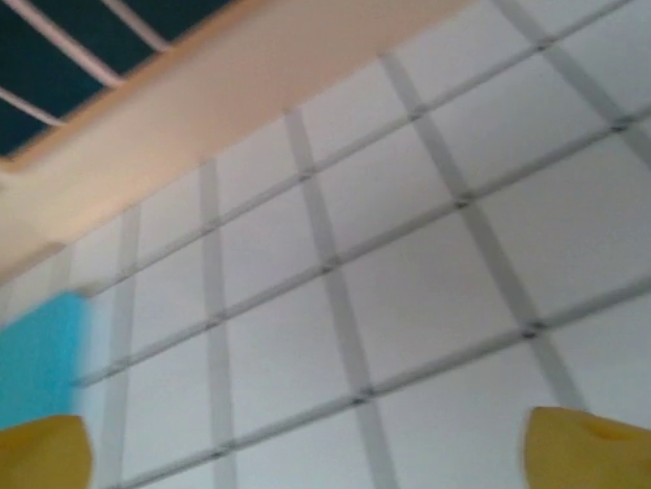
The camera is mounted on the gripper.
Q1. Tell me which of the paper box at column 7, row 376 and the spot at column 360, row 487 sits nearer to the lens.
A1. The spot at column 360, row 487 sits closer.

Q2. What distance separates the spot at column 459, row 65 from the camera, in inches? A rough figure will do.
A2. It's roughly 16 in from the lens.

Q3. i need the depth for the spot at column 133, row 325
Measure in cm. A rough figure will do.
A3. About 43 cm.

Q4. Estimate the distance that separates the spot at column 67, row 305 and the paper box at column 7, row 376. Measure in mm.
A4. About 78 mm apart.

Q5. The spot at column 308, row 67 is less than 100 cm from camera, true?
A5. Yes

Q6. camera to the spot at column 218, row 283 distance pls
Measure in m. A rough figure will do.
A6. That's 0.41 m.

